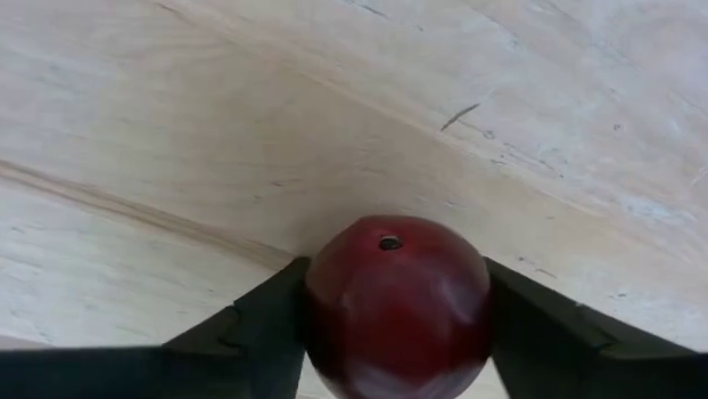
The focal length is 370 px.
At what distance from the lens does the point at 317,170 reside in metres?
0.10

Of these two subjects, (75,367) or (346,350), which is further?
(346,350)

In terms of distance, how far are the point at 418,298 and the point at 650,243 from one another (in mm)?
119

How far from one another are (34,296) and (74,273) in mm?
12

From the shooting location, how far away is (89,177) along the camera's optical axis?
0.291 feet

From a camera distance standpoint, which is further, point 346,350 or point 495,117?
point 495,117

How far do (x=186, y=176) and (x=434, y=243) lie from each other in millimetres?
64

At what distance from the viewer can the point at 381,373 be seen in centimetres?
7.7

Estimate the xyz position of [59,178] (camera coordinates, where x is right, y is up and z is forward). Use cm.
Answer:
(-7.0, 0.5, 8.7)

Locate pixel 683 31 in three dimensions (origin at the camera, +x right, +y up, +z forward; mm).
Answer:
(102, 52, 113)

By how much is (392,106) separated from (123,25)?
6.5 cm

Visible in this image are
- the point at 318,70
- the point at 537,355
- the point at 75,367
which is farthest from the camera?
the point at 318,70

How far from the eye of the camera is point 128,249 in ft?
0.32

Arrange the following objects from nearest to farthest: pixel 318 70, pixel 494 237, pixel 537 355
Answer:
pixel 537 355 → pixel 318 70 → pixel 494 237

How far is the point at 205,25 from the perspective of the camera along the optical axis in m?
0.09

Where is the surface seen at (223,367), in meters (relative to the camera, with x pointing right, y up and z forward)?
(-0.018, -0.024, 0.051)

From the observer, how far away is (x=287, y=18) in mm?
88

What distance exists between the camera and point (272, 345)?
6.9cm

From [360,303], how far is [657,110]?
12.0 cm

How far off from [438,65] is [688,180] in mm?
110

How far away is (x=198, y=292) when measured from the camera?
105 mm

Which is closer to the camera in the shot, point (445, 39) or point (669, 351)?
point (669, 351)

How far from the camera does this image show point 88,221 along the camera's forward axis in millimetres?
92
